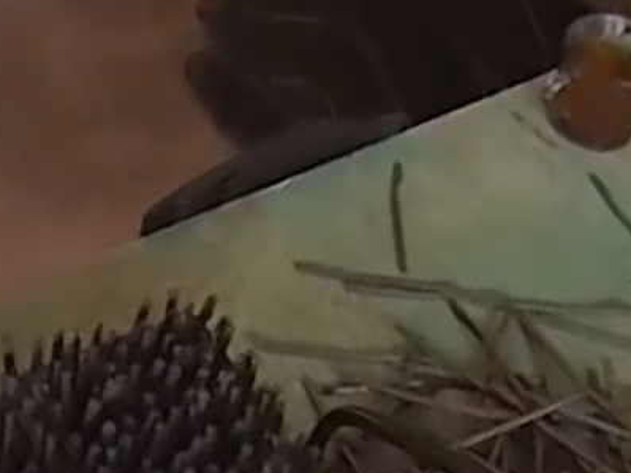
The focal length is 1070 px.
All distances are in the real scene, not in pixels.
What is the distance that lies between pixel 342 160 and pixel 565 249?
15.4 centimetres

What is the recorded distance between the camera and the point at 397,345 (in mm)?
604

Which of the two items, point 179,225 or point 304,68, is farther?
point 304,68

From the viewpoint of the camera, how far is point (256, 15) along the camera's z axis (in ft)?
5.362

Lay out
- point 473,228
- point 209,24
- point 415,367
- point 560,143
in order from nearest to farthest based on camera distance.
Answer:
point 415,367
point 473,228
point 560,143
point 209,24

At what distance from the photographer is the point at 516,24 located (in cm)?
164.8

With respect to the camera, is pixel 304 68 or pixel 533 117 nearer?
pixel 533 117

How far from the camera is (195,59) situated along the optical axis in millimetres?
1677

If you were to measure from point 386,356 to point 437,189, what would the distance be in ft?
0.463

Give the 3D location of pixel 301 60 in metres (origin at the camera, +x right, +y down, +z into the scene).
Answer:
(-0.023, -0.278, 1.691)

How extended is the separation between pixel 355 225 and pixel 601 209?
168 millimetres

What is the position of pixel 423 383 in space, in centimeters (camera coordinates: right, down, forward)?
(5.9, 8.1, 58.9)

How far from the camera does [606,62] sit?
2.369 feet

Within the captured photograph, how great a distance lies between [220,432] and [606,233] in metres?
0.375

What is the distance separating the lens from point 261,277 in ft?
2.036

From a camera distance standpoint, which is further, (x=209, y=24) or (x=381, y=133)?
(x=209, y=24)

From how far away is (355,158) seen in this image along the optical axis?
0.708 m

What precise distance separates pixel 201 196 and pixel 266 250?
5.3 centimetres

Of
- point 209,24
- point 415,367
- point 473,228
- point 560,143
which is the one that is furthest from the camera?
point 209,24

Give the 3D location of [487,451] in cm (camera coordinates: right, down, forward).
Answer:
(8.8, 11.0, 54.8)

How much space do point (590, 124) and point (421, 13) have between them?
98.6cm

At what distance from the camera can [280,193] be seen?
683 millimetres

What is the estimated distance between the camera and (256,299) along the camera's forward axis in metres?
0.610
